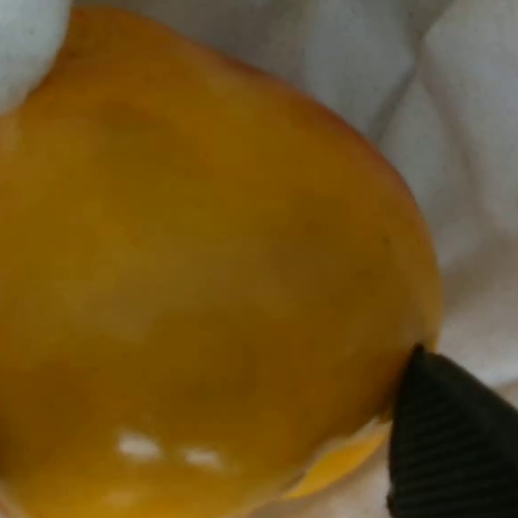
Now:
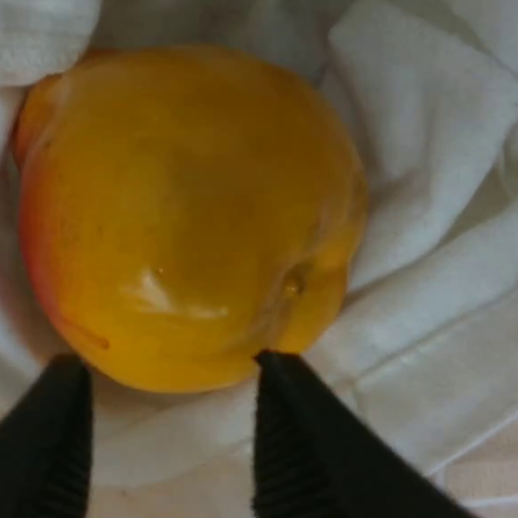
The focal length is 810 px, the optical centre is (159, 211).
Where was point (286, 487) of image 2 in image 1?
on the gripper
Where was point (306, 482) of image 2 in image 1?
on the gripper
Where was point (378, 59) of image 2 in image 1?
[497, 74]
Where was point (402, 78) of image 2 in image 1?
out of view
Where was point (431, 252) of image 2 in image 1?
out of view
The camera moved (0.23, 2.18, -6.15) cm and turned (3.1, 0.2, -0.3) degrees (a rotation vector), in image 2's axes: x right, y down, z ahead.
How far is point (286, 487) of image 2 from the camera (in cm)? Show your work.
In image 1: it moves with the camera, so can't triangulate
Depth by eye ≈ 9.7 cm
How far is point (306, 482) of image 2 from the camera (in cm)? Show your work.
In image 1: it moves with the camera, so can't triangulate
Depth by eye ≈ 8.7 cm
